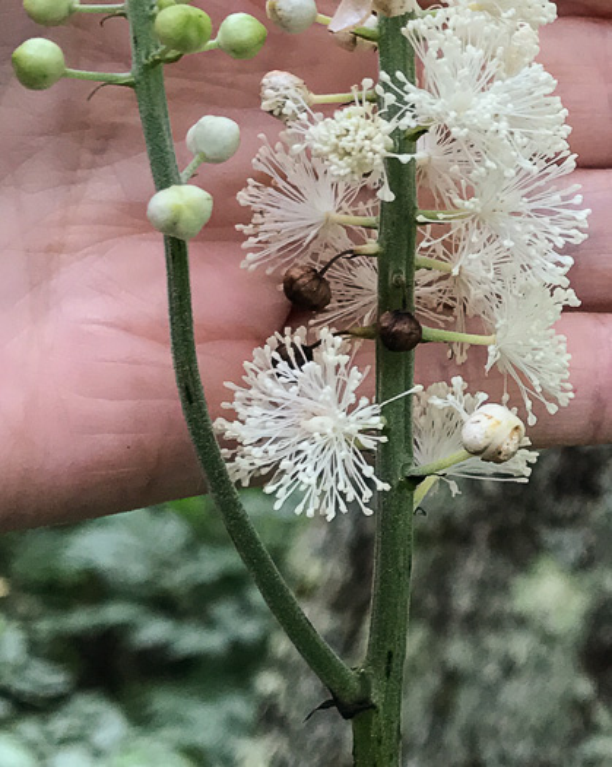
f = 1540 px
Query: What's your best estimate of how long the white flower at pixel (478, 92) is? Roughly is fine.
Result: About 2 centimetres.
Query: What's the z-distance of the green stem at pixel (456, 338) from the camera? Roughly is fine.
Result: About 18 centimetres.
